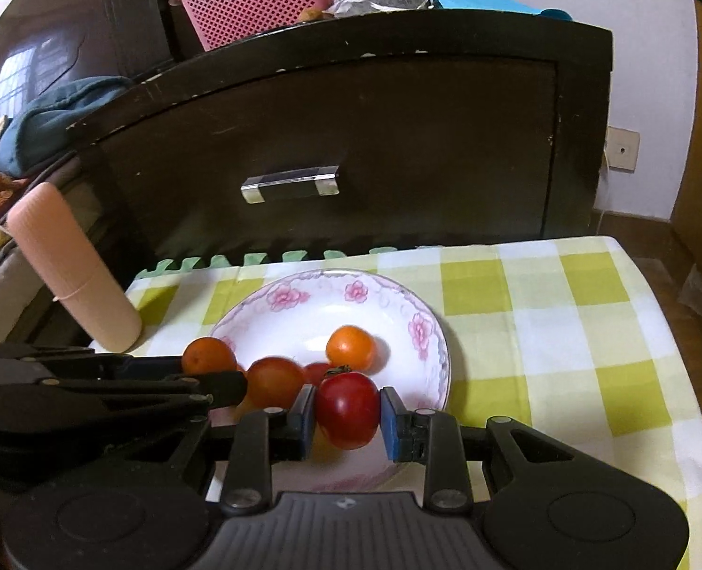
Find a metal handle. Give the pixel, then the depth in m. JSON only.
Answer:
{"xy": [290, 183], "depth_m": 0.286}

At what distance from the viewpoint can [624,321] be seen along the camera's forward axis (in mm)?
214

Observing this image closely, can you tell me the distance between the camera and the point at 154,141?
0.29 metres

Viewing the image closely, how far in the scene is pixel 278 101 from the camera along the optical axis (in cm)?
25.2

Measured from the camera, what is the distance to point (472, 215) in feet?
0.96

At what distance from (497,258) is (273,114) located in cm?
22.4

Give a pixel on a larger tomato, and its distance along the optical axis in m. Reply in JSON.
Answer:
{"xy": [275, 381], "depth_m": 0.182}

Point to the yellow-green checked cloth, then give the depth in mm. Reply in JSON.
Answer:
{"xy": [553, 325], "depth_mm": 233}

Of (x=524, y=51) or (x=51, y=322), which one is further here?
(x=51, y=322)

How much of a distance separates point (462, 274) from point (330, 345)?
13.1 cm

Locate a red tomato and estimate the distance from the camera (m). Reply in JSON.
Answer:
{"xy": [349, 409], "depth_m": 0.122}

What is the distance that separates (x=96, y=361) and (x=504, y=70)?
0.31 m

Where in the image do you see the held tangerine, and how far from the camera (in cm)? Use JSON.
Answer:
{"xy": [209, 355], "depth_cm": 17.8}

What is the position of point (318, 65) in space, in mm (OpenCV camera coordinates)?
(-23, -166, 227)

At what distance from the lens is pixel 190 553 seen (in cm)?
3.7

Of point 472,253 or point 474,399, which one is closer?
point 474,399

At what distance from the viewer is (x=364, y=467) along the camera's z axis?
0.18 m

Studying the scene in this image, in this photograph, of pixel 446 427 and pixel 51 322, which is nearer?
pixel 446 427

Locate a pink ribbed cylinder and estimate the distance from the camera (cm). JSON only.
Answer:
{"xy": [75, 273], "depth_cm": 23.3}

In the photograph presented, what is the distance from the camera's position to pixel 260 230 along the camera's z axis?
0.35 meters

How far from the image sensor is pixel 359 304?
268mm

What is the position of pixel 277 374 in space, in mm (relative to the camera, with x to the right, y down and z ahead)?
(-40, 48, 185)

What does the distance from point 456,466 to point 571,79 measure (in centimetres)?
26.8
